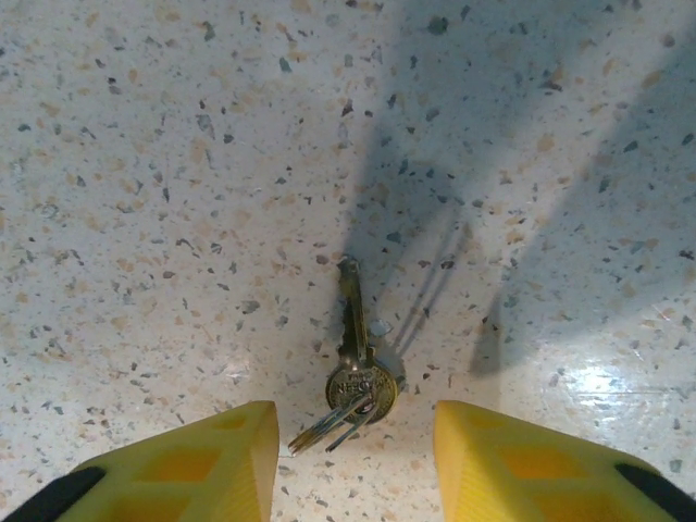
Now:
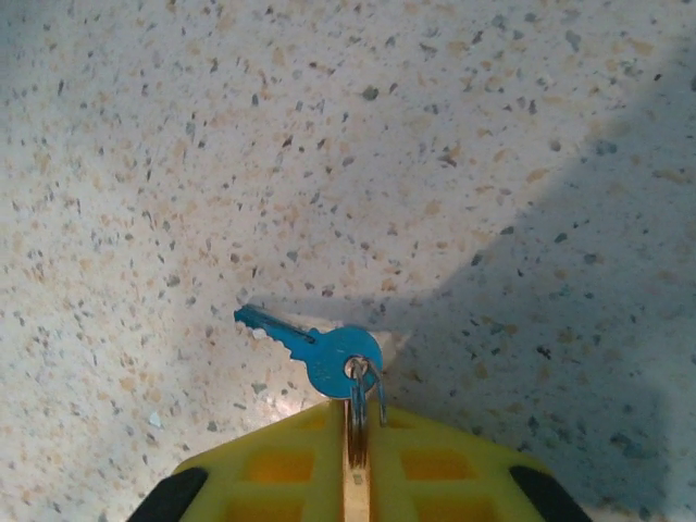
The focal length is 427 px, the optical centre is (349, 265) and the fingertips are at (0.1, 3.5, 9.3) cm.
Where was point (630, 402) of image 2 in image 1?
out of view
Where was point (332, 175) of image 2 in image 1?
[417, 135]
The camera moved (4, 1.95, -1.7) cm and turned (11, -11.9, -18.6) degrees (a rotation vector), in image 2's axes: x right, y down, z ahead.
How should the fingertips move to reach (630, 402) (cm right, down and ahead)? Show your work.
Same point in image 1: out of view, so can't triangulate
Estimated depth ≈ 7.8 cm
Right of the camera = (x − centre x) × depth / focal length = (630 − 349) × 7.8 / 427 = 5.1 cm
Down from the camera = (y − centre y) × depth / focal length = (402 − 265) × 7.8 / 427 = 2.5 cm
Offset = (right, down, depth) − fingertips = (5.1, 2.5, 7.8) − (0.1, 3.5, 9.3) = (5.0, -1.0, -1.5) cm
Between the fingers? no
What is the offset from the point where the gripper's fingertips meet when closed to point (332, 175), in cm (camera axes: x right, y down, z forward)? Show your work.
Same point in image 1: (417, 135)
Lens distortion: small
Corrected for the turn = (417, 135) rotated by (-11, 11.9, 18.6) degrees = (534, 258)
Shift in x = 534 − 332 = 202 px
Pixels from centre = 534 − 349 = 185 px
Depth = (focal length × move right − pixels from centre × move ahead) / shift = (427 × 4 − 185 × (-1.7)) / 202 = (1708 − (-314.5)) / 202 = 2022.5 / 202 = 10.0 cm
Right of the camera = (x − centre x) × depth / focal length = (332 − 349) × 10.0 / 427 = -0.4 cm
Down from the camera = (y − centre y) × depth / focal length = (175 − 265) × 10.0 / 427 = -2.1 cm
Offset = (right, down, depth) − fingertips = (-0.4, -2.1, 10.0) − (0.1, 3.5, 9.3) = (-0.5, -5.6, 0.7) cm
Between the fingers? no
